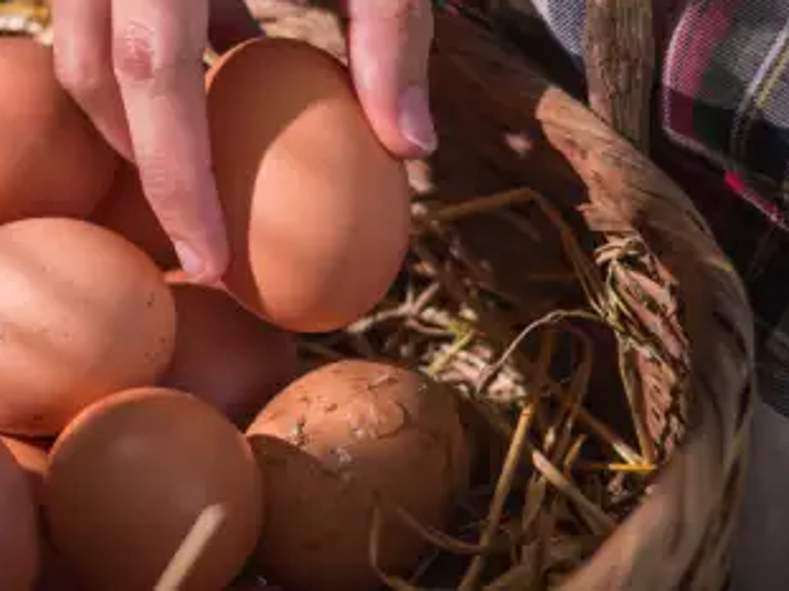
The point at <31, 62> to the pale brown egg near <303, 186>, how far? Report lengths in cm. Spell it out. seven centimetres
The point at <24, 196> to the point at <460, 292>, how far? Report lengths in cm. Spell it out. ten centimetres
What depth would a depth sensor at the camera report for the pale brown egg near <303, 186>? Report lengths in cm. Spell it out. forty-eight centimetres
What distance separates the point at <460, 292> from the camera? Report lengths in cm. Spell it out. fifty-four centimetres
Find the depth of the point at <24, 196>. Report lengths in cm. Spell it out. fifty-two centimetres
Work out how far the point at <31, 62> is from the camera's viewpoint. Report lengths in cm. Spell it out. fifty-two centimetres
